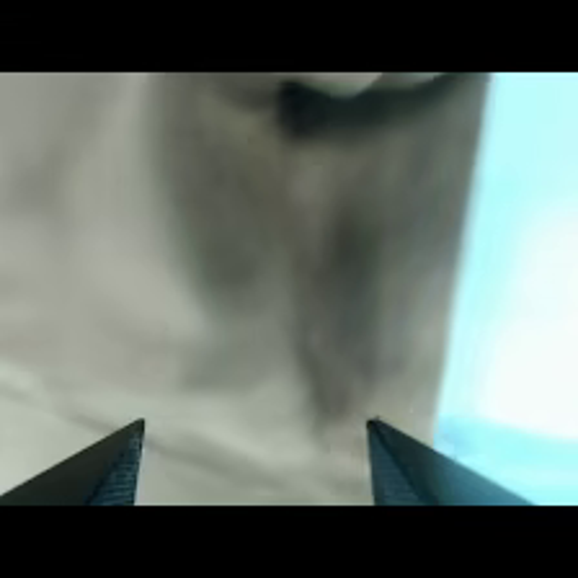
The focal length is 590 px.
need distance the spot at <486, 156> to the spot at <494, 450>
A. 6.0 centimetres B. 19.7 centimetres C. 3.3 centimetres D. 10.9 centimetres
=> D.
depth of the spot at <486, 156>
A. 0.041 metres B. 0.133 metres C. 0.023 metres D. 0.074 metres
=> B.
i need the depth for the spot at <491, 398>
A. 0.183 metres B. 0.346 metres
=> A.
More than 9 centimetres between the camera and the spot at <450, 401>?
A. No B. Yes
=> B.
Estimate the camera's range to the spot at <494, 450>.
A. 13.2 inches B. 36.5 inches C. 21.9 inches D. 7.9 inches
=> D.
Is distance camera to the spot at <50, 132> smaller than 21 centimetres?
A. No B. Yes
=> B.
